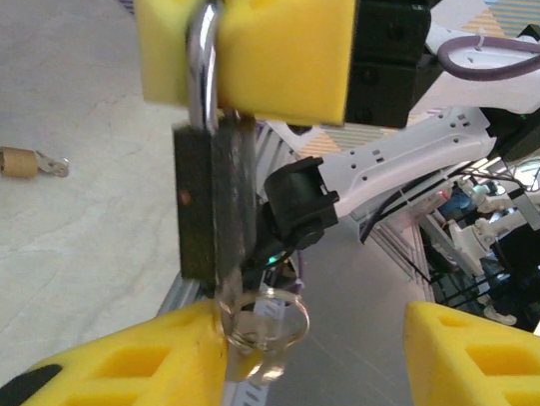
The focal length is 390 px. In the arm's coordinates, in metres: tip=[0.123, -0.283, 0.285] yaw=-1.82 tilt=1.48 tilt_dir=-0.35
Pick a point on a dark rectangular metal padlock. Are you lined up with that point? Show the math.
Dark rectangular metal padlock: pixel (215, 203)
Going straight down, the gripper lands: below the image
Gap right in the image ≈ -0.041 m
Gap up in the image ≈ -0.005 m (as if seen from straight overhead; perspective puts the point's pixel above the landing spot)
Image right, in the arm's axes = (cos(yaw), sin(yaw)) = (cos(-1.82), sin(-1.82)) = (-0.247, -0.969)
Image up, in the arm's axes = (-sin(yaw), cos(yaw)) = (0.969, -0.247)
Move = gap right × image right + gap up × image up = -0.041 × (-0.247, -0.969) + (-0.005) × (0.969, -0.247) = (0.005, 0.041) m
Target = tip + move = (0.123, -0.283) + (0.005, 0.041) = (0.128, -0.242) m
Length of the move = √(0.005² + 0.041²) = 0.041 m
Lined up (within 0.02 m)? 0.041 ≥ 0.02, so no
